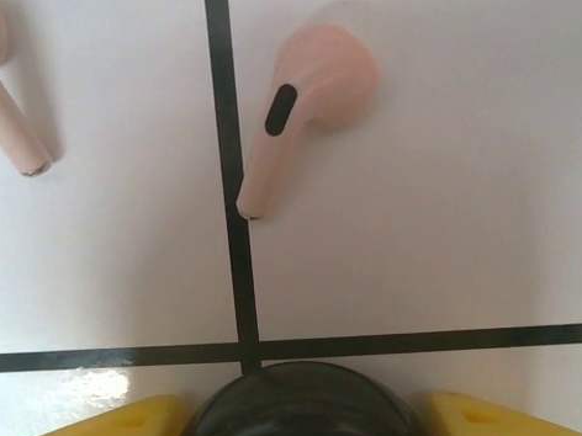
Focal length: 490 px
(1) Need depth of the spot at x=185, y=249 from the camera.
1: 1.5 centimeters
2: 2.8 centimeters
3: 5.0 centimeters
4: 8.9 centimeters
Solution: 4
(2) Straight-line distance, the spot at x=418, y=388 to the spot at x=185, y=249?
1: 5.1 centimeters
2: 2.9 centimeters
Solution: 1
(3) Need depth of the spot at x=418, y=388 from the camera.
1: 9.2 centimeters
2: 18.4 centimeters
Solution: 1
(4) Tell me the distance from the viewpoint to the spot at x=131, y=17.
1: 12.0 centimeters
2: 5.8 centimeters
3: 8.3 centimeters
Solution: 3
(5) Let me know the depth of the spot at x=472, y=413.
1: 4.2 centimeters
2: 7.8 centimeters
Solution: 2
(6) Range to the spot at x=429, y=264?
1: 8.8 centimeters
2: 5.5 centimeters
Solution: 1
